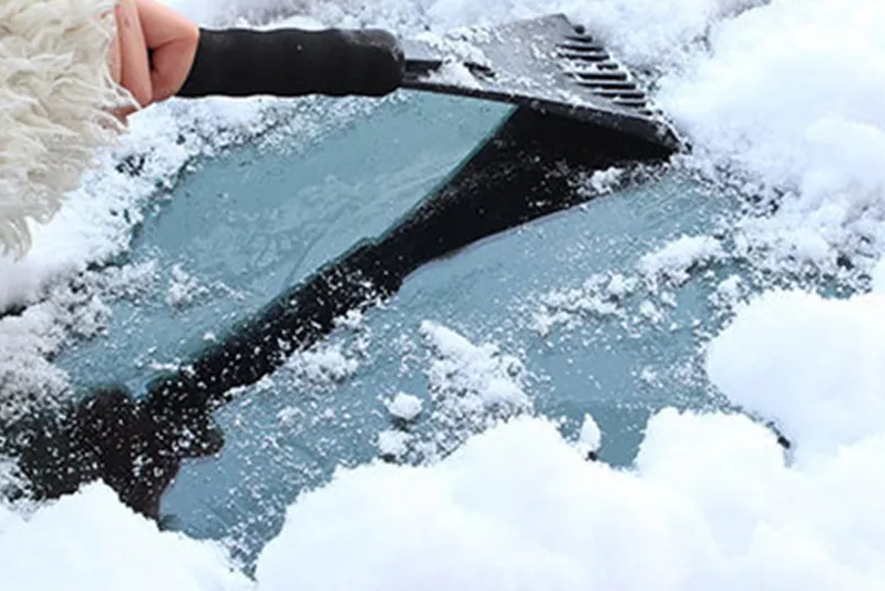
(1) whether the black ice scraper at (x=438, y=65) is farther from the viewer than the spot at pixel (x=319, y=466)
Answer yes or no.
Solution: yes
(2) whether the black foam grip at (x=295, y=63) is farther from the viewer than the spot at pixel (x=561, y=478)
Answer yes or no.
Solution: yes
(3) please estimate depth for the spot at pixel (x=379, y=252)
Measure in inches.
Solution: 40.9 in from the camera.
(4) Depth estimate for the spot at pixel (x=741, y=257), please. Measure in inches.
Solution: Its depth is about 40.1 in.
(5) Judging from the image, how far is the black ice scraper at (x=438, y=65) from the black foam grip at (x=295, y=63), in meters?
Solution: Looks like 0.100 m.
